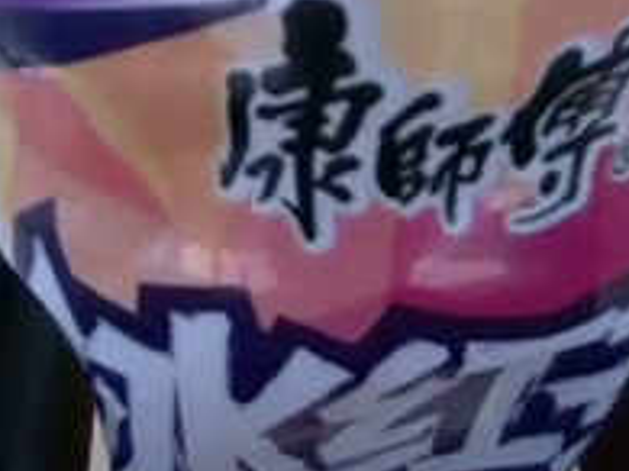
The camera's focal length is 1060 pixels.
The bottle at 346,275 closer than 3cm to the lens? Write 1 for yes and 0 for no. 0
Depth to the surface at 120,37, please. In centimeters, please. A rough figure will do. The surface at 120,37 sits about 6cm away.
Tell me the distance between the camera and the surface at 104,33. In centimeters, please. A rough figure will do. 6cm.
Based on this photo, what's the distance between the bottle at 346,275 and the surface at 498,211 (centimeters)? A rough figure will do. It comes to 1cm.
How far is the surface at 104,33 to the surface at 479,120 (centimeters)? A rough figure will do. Somewhere around 2cm.
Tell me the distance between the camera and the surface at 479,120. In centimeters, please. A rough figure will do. The depth is 7cm.
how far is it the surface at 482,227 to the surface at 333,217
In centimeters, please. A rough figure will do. Roughly 1cm.
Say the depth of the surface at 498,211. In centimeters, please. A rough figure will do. It's 7cm away.
